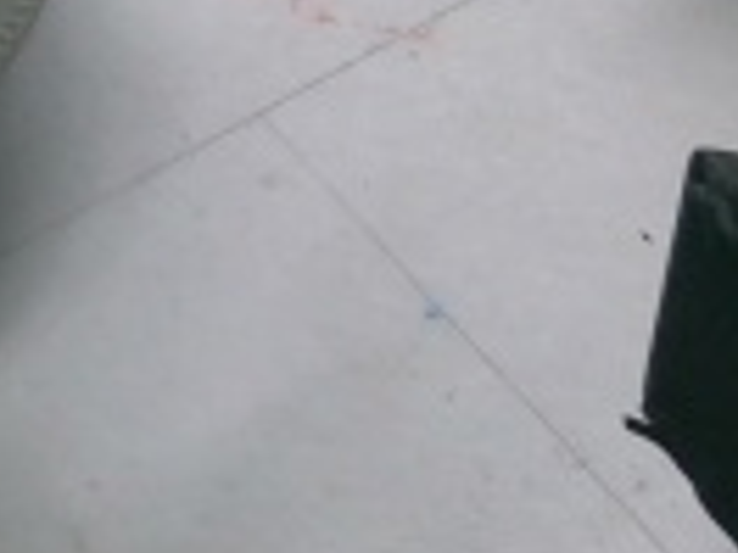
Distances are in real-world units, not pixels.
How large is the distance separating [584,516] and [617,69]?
79 millimetres

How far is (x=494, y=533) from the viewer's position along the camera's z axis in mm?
160

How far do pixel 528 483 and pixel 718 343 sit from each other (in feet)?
0.20

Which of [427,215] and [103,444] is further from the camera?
[427,215]

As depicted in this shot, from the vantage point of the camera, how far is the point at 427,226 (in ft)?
0.61

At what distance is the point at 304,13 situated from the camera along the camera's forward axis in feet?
0.67

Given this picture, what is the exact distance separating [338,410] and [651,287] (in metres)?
0.05

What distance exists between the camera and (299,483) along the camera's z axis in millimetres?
159

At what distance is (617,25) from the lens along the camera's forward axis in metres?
0.21

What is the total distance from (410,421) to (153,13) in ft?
0.27

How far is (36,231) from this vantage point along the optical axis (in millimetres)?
173

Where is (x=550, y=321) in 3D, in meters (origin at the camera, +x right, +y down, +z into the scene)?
(0.025, 0.007, 0.179)

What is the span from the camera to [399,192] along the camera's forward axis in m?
0.19

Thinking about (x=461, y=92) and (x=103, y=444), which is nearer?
(x=103, y=444)

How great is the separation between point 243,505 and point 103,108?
0.225 ft

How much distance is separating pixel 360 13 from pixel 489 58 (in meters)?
0.02

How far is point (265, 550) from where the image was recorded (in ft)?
0.50

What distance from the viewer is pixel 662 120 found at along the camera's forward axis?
8.00 inches

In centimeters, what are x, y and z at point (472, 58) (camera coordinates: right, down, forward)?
(1.6, -3.5, 20.4)

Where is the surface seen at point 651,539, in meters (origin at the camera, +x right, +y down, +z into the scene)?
(0.036, 0.034, 0.164)
